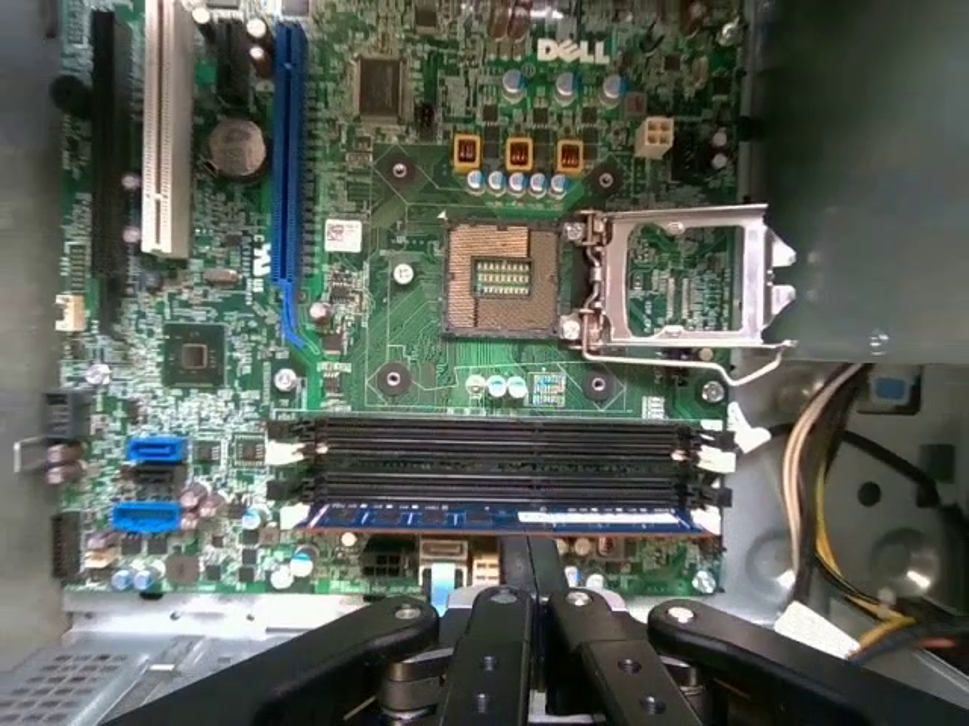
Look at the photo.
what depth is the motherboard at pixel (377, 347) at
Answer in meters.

About 0.216 m.

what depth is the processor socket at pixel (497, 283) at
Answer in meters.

About 0.217 m.

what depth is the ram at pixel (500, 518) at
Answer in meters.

About 0.204 m.

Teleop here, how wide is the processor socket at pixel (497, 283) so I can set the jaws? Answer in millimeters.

About 40 mm.

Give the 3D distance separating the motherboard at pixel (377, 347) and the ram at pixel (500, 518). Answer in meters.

About 0.074 m.

